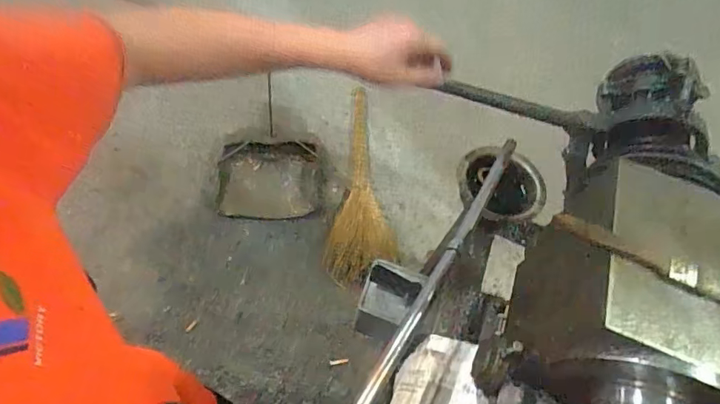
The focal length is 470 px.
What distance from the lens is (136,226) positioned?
53.62 inches

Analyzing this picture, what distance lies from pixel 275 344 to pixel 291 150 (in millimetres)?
622

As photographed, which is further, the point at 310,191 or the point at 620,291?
the point at 310,191

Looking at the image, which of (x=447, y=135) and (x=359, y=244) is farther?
(x=447, y=135)

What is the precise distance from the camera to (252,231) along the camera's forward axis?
4.839 ft

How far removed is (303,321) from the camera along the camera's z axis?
135.6cm

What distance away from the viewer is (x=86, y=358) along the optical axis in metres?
0.298

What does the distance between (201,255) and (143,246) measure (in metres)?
0.161

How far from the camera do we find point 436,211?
1590 millimetres

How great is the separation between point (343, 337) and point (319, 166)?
22.20 inches

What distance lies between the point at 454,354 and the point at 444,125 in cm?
119.0

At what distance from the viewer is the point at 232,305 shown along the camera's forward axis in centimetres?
134.8

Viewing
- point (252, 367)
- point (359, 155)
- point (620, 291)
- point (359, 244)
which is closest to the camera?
point (620, 291)

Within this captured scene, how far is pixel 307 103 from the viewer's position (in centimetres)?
179.5

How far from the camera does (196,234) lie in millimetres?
1420

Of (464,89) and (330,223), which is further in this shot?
(330,223)

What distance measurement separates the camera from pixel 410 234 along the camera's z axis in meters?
1.594

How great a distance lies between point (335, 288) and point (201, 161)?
1.927 ft

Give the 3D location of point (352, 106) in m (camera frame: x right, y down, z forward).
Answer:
(-0.025, -0.338, 1.683)

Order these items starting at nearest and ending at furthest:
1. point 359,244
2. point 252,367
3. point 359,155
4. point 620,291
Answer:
point 620,291 → point 252,367 → point 359,244 → point 359,155

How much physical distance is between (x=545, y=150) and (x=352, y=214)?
0.659 m

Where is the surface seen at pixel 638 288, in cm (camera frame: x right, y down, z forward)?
(21.8, 6.8, 37.2)

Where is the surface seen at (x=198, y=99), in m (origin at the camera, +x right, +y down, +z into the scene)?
(-0.525, -0.333, 1.537)
